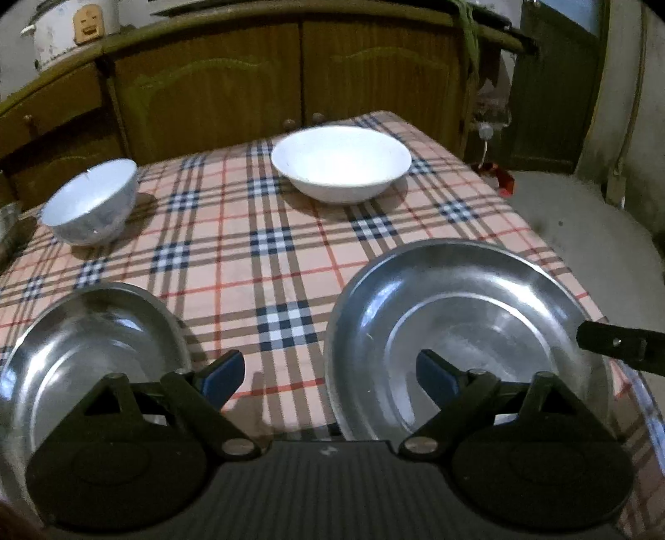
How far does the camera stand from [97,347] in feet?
0.641

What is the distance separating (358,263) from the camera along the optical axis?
272 mm

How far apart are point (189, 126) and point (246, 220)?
380mm

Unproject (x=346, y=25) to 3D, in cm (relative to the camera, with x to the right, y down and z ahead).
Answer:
(2.8, -48.9, 43.5)

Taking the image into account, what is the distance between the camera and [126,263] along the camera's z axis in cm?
26.8

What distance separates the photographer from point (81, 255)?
277 mm

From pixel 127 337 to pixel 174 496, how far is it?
20.3 cm

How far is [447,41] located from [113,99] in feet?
2.306

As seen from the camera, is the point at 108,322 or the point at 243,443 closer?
the point at 243,443

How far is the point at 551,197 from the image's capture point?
1274mm

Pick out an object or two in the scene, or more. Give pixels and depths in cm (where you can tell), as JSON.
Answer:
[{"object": "wide bowl", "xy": [341, 162], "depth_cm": 36.2}, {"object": "deeper bowl", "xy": [92, 204]}, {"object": "table", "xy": [266, 266], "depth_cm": 26.8}]

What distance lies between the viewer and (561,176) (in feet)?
4.851

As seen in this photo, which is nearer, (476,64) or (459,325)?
(459,325)

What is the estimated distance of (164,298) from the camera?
0.786 ft

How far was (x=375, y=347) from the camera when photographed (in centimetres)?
20.5

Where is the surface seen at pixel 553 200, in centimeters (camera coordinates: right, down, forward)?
(114.8, -43.2, 125.4)

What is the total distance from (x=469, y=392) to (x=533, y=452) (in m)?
0.035

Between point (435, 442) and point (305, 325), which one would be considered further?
point (305, 325)
